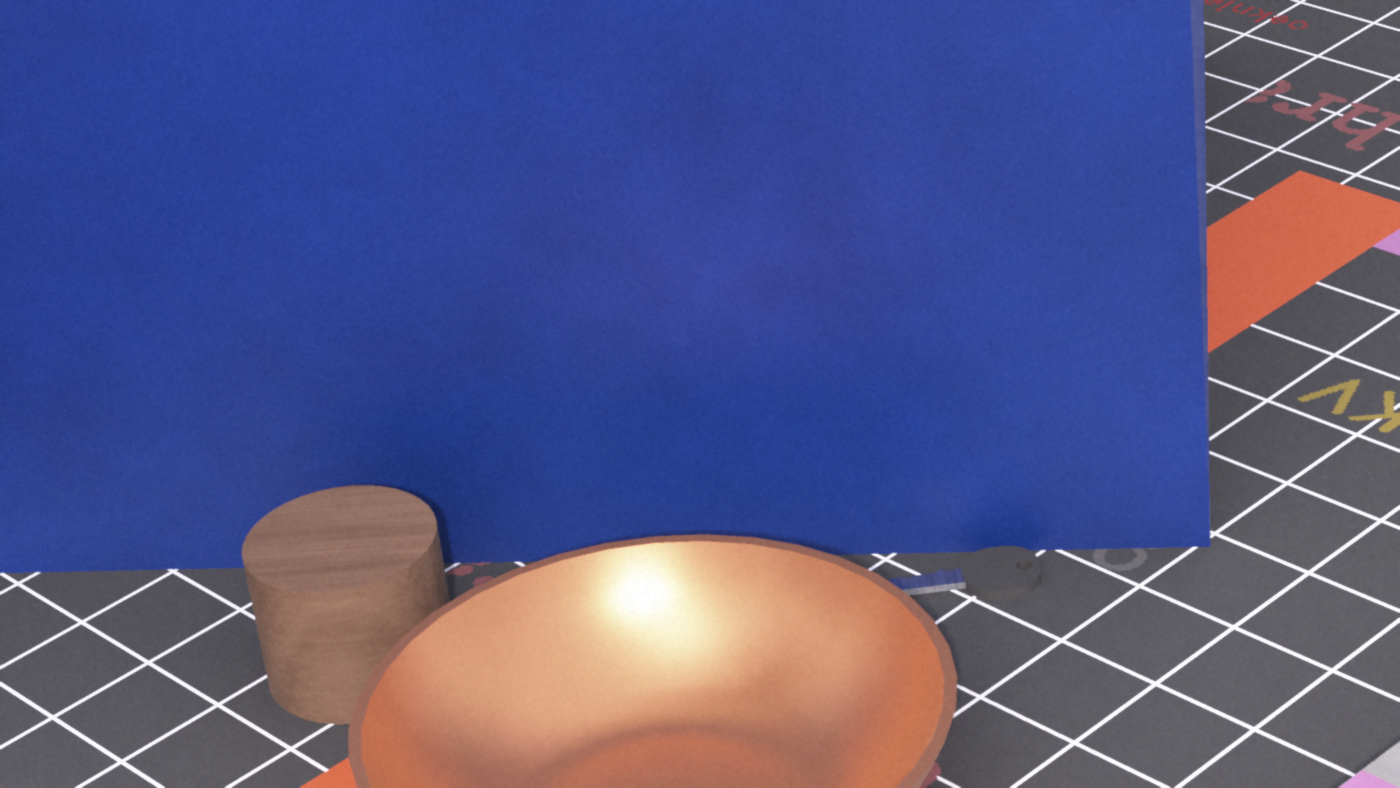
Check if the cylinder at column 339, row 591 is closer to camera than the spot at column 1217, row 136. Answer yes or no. Yes
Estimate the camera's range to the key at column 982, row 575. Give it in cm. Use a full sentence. The key at column 982, row 575 appears at a camera distance of 86.6 centimetres.
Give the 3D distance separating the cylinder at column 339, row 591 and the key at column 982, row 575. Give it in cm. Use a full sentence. The distance separating the cylinder at column 339, row 591 and the key at column 982, row 575 is roughly 16.3 centimetres.
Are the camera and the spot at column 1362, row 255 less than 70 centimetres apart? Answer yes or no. No
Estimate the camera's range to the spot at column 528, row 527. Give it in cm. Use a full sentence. The camera depth at the spot at column 528, row 527 is 89.4 centimetres.
